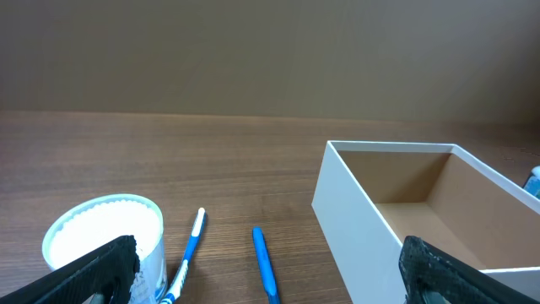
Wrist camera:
<question>How much further along its pointing direction must the tool tip go to reach the level of the blue razor near (265, 263) in centimetres? Format: JSON</question>
<answer>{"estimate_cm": 12.8}</answer>
<question>Would a 8cm advance of the TCP along its approach vector fall short of the blue toothbrush near (187, 258)? Format: JSON</question>
<answer>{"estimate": true}</answer>
<question>I'm trying to aim at the blue toothbrush near (187, 258) — tell me the sideways and up/down shift. Report lengths in centimetres. Format: JSON Positive means right and up.</question>
<answer>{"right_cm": -8.4, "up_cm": -14.6}</answer>
<question>How do I reposition the tool tip sideways and up or down so it's aimed at the blue razor near (265, 263) in centimetres? Format: JSON Positive means right and up.</question>
<answer>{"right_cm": -0.5, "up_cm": -15.0}</answer>
